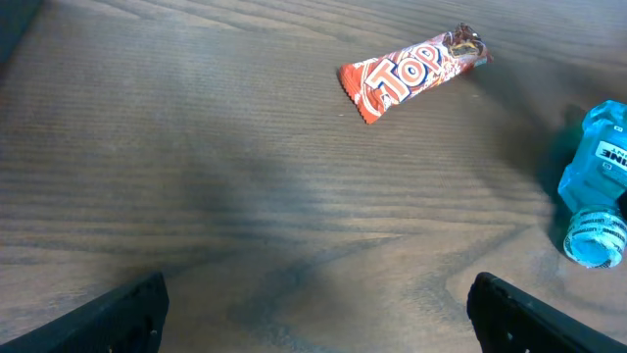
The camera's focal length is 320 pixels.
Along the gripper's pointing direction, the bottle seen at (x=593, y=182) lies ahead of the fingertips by 5.5 inches.
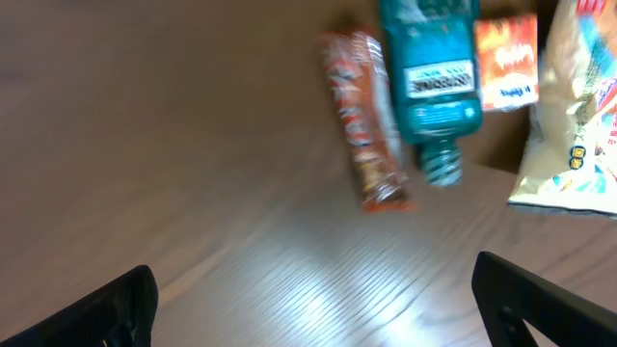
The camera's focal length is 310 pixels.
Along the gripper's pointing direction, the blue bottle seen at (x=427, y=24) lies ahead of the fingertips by 8.5 inches.
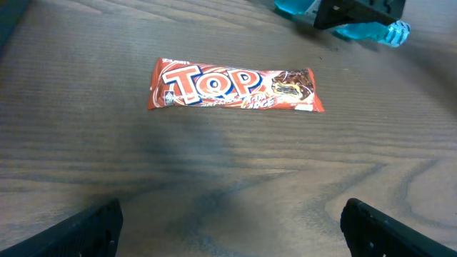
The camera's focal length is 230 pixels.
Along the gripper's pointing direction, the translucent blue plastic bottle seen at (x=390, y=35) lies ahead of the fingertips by 9.2 inches.
